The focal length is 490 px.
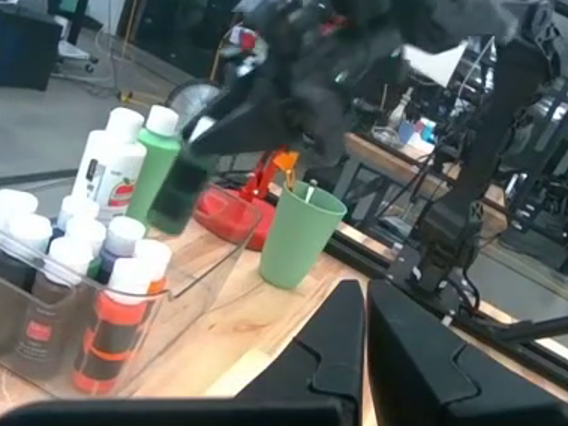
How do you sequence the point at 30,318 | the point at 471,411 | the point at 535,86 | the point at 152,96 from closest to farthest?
the point at 471,411, the point at 30,318, the point at 535,86, the point at 152,96

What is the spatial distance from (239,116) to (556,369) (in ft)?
2.066

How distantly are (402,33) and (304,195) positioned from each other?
27.2 centimetres

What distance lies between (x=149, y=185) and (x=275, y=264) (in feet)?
0.638

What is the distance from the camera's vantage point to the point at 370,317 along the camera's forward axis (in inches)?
3.53

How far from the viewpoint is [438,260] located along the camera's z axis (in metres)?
0.740

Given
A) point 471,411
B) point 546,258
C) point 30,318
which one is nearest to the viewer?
point 471,411

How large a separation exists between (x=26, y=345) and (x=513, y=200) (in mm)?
2369

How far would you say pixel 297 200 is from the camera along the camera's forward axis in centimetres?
58.4

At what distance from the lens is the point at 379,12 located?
1.296 feet

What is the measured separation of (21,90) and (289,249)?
11.923 ft

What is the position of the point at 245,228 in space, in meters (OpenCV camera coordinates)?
(-0.053, 0.022, 0.690)

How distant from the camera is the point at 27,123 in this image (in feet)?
10.230

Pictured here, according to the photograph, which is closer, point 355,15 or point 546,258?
point 355,15

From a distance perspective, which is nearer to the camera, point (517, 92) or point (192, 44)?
point (517, 92)

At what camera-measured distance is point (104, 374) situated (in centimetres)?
35.7

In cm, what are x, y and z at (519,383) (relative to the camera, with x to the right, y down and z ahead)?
(3.1, 2.2, 6.1)

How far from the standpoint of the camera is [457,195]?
27.44 inches

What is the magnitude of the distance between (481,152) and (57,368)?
0.572 metres

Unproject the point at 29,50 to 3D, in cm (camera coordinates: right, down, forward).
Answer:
(-174.5, -112.1, 350.8)

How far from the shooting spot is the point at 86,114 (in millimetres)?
3700

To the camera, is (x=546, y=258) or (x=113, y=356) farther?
(x=546, y=258)

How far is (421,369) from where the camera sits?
0.068m
